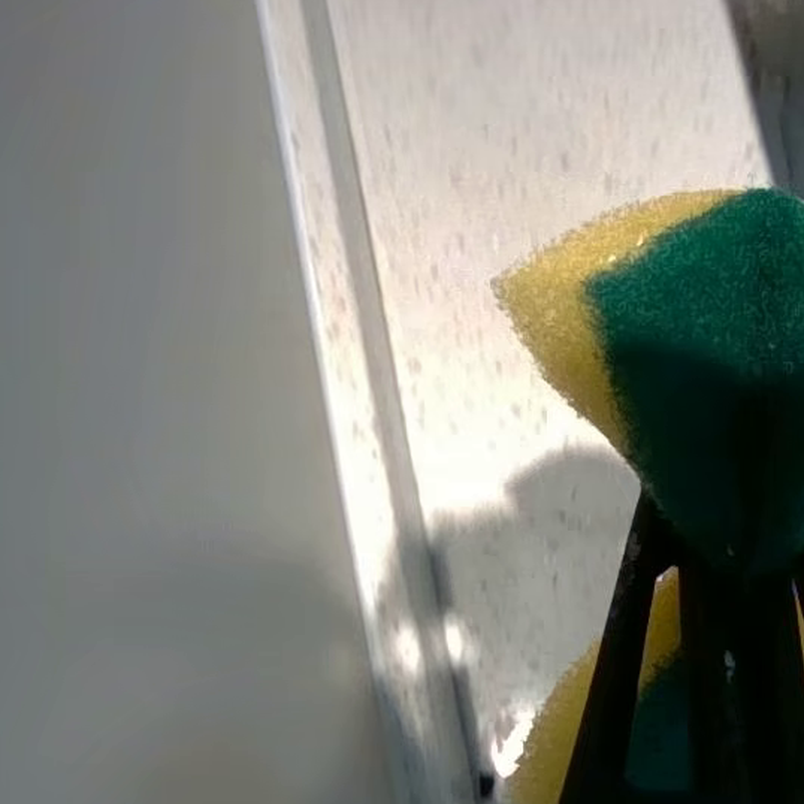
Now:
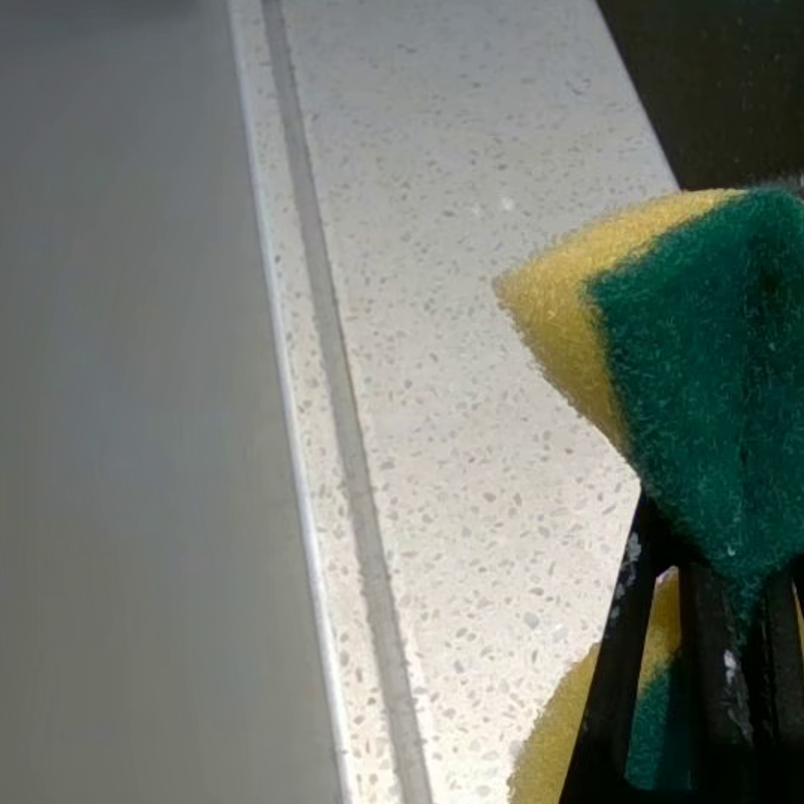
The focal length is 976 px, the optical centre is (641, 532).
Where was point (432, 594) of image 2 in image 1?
[459, 510]
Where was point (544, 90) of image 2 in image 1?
out of view
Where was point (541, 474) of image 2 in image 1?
hidden
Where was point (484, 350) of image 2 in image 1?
[516, 235]
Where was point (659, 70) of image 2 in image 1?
out of view
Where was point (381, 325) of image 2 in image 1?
[406, 193]
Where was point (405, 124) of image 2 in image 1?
out of view
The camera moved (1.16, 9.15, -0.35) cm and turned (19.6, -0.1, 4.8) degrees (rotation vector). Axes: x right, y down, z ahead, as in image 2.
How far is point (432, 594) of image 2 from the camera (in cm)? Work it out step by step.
Match in image 1: (459, 510)
Lens distortion: small
Corrected for the turn = (459, 510) rotated by (-19.6, 0.1, -4.8) degrees = (464, 871)
Shift in y = 871 - 594 = 277 px
Pixels from centre = 871 - 532 = 339 px
Depth = (focal length * move down - pixels from centre * move ahead) / shift = (976 * 9.15 - 339 * (-0.35)) / 277 = (8930.4 - (-118.65)) / 277 = 9049.05 / 277 = 32.7 cm
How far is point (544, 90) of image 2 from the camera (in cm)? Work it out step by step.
Match in image 1: out of view, so can't triangulate
Depth ≈ 43.4 cm
